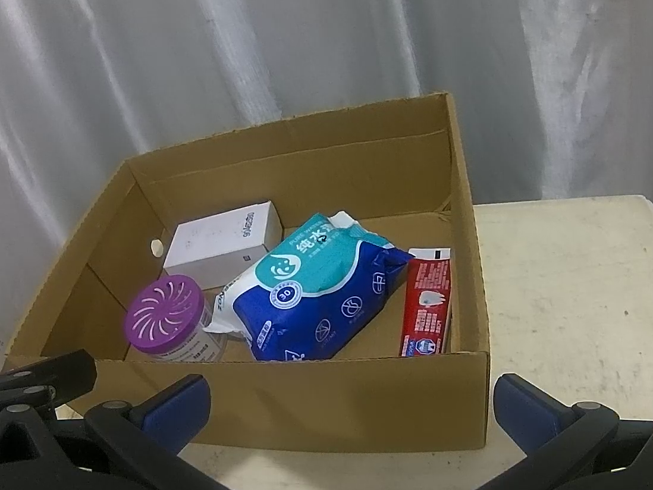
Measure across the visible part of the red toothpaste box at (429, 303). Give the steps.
Real size ≈ 3.0 cm
Opposite edges: (404, 301), (449, 305)
Size in the image = √((449 - 404)² + (305 - 301)²) = 45 px
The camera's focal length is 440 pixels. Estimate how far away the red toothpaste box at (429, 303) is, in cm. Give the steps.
Depth = focal length × real size / size in the image = 440 × 3.0 / 45 = 29.3 cm
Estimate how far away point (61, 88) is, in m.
0.427
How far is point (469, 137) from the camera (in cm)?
44.8
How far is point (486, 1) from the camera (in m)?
0.348
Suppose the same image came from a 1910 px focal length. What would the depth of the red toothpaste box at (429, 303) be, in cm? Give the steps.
Depth = focal length × real size / size in the image = 1910 × 3.0 / 45 = 127.3 cm
